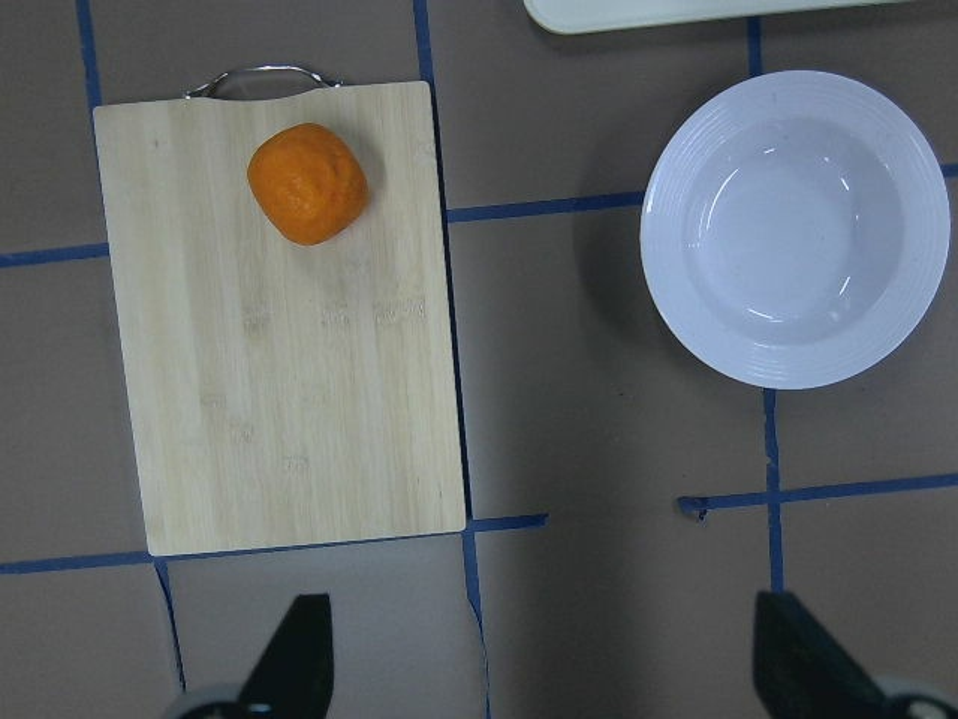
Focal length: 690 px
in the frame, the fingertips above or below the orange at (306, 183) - Below.
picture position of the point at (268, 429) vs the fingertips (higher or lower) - Higher.
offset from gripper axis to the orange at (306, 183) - 12.4 cm to the left / 13.6 cm up.
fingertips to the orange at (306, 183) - 33.9 cm.
